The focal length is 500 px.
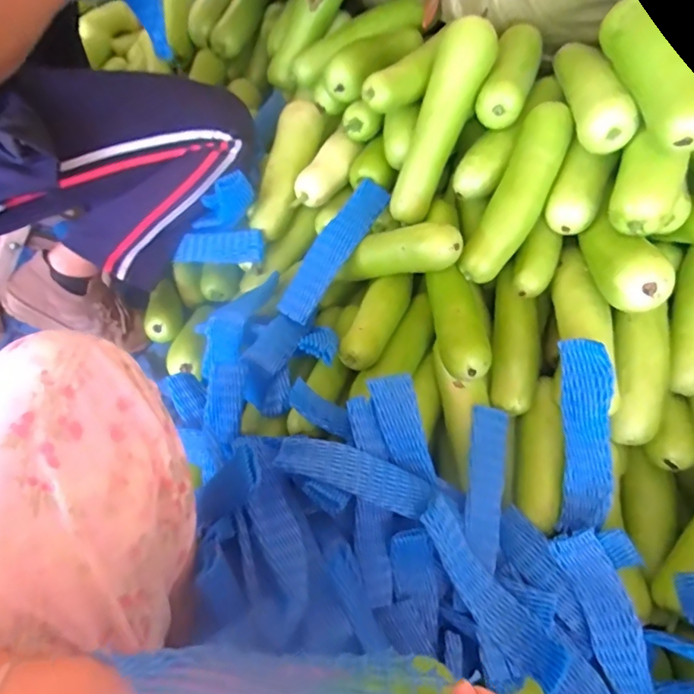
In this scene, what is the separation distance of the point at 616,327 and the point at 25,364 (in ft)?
2.013

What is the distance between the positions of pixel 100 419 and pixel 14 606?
0.134 metres

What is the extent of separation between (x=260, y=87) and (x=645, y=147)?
30.69 inches

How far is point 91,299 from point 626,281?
0.728 metres

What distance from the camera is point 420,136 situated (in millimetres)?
672

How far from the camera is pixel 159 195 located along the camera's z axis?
2.448 ft

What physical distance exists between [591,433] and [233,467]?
1.318ft

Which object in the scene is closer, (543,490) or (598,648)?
(598,648)

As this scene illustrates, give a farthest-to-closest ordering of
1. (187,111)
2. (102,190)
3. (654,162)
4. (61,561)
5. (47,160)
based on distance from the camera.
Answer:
(187,111) → (102,190) → (47,160) → (654,162) → (61,561)

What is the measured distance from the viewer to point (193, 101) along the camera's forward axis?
85.8 cm

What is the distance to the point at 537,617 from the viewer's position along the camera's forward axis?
1.793ft

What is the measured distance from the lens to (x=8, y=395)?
1.162 ft

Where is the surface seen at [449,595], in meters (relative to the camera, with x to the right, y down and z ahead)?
(0.118, 0.288, 0.577)

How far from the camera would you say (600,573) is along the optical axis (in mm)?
545

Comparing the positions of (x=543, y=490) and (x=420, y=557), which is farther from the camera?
(x=543, y=490)

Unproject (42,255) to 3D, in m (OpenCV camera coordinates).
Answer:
(-0.450, -0.135, 0.734)

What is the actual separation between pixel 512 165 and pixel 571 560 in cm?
46.5

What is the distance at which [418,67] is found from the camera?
657mm

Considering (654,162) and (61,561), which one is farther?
(654,162)

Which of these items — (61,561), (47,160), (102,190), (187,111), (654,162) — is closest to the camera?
(61,561)

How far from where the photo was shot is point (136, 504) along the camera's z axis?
0.377 metres

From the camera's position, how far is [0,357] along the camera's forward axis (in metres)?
0.376

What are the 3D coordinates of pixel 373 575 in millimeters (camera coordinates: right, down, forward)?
(30, 256, 557)
